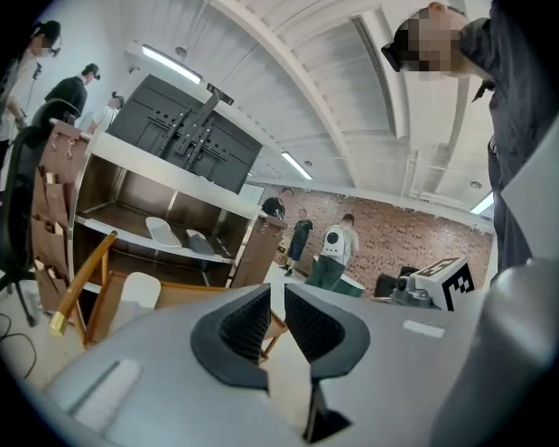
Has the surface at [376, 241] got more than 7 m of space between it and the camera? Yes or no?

No

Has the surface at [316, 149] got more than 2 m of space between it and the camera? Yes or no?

Yes

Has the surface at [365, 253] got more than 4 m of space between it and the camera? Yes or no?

No

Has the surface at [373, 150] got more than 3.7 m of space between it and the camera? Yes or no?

No

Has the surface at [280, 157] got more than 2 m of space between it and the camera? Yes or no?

Yes

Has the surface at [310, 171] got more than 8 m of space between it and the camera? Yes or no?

No

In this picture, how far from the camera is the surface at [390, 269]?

Maybe 2.56 m.

